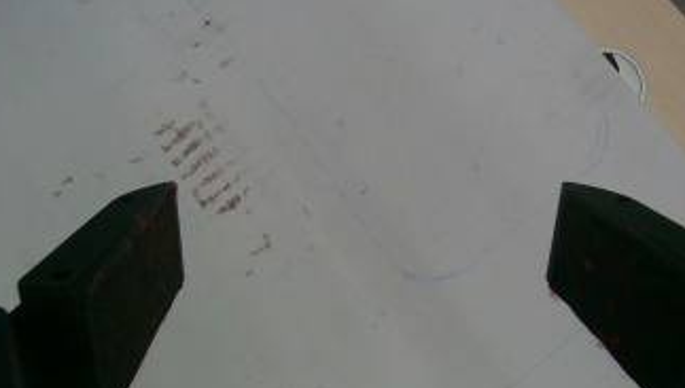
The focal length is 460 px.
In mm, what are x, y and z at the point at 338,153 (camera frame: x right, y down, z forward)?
(-3, -27, 308)

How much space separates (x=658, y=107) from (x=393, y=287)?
0.827ft

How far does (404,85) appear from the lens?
1.047ft

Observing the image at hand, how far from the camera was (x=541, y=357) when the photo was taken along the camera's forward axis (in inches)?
11.89

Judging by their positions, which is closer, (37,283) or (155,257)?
(37,283)

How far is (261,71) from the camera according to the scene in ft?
1.022

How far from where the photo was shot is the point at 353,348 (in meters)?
0.291

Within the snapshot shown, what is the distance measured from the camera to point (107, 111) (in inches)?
11.75

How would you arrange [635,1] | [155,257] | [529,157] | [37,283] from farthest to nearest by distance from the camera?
[635,1] → [529,157] → [155,257] → [37,283]

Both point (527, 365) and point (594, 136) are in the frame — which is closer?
point (527, 365)

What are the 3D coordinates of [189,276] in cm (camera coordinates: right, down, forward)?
(-9.7, 5.2, 28.8)

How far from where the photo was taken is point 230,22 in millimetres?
315

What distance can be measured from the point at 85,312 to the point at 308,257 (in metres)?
0.235

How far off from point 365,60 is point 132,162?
0.562 feet

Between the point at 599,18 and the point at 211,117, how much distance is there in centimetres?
30.7

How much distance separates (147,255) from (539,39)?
1.088 feet

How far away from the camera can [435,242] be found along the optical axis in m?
0.306

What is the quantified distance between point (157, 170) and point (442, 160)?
18.9 cm

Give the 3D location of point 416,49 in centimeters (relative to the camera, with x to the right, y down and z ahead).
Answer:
(5.2, -10.1, 32.4)

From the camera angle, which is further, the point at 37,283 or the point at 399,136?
the point at 399,136

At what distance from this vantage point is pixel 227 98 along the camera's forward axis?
30.7 centimetres

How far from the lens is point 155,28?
31.0cm

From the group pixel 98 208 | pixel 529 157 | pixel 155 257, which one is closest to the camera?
pixel 155 257
